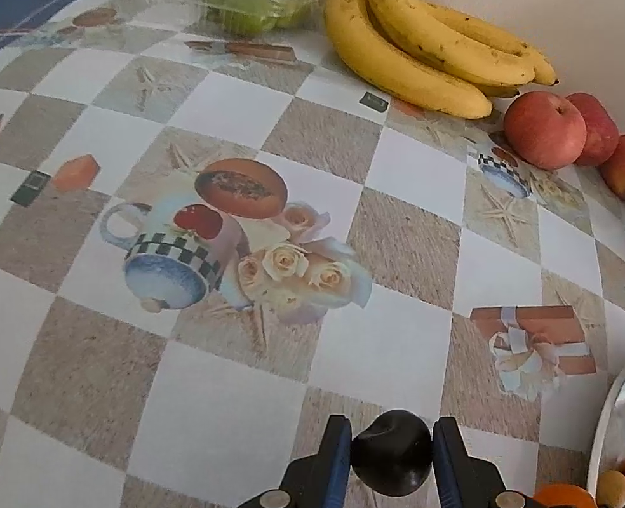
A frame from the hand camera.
[request] Camera-to-spot at pixel (295, 289) range (inches)? Reply in plain English.
[reply] Around 7.4 in.
[request] So how far is the spot at pixel (101, 207) from the spot at pixel (301, 39) (inches)? Reply in plain English.
[reply] They're about 9.2 in apart.
[request] So how far away from us is the spot at pixel (90, 325) in this picture (inches)? Reply in plain English.
[reply] About 6.2 in from the camera.
[request] Report the depth value at the spot at pixel (101, 207). (in inches) Reply in plain English.
[reply] It's about 7.5 in away.
[request] Along the viewing direction, how far away is the spot at pixel (359, 127) (inches)? Reply in plain English.
[reply] The depth is 10.2 in.
